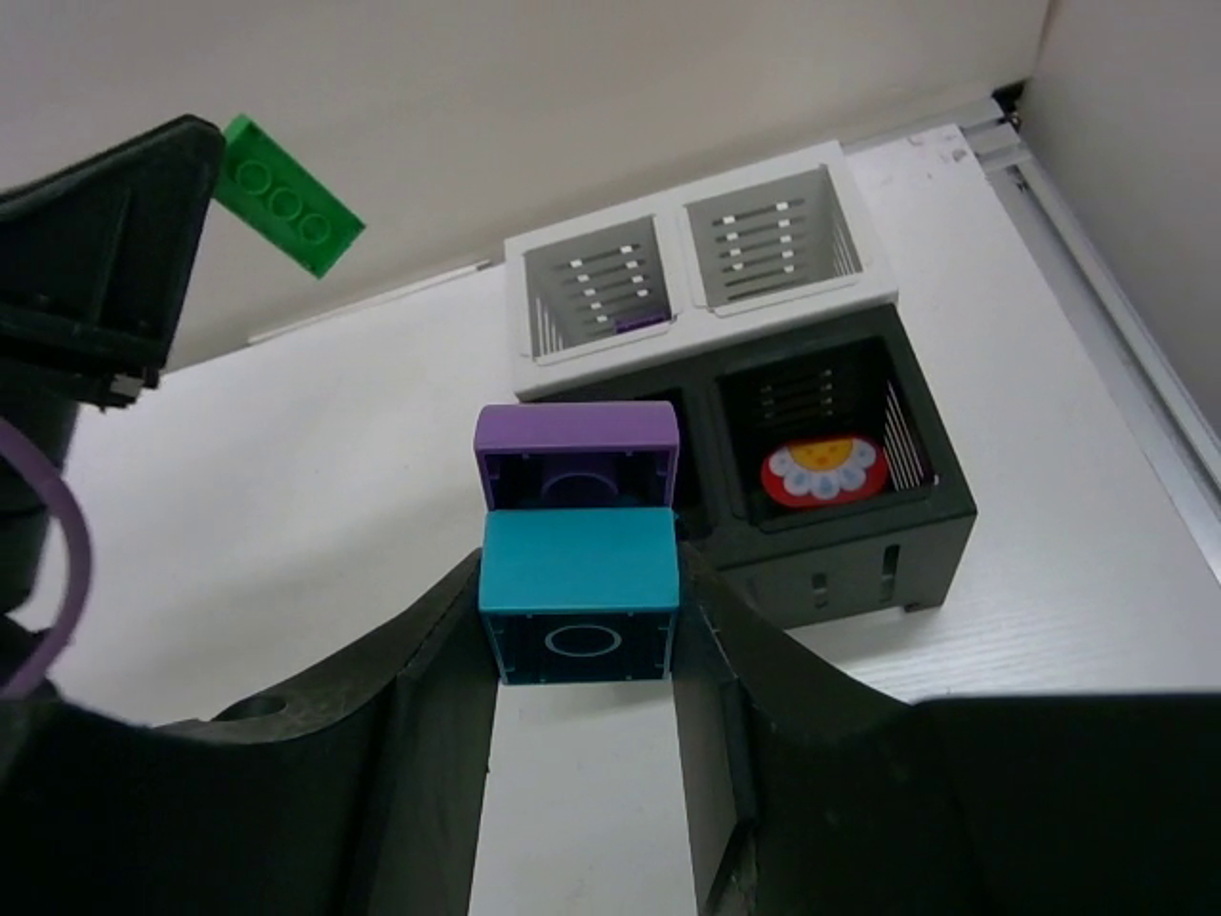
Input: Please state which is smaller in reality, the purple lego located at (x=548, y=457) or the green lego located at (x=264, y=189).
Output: The purple lego.
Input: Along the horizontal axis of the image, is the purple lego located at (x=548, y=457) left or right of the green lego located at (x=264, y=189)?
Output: Right.
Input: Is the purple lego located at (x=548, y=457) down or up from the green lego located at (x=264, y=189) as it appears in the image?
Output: Down.
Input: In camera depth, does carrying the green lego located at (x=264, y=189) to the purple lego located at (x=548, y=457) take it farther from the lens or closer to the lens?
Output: Closer.
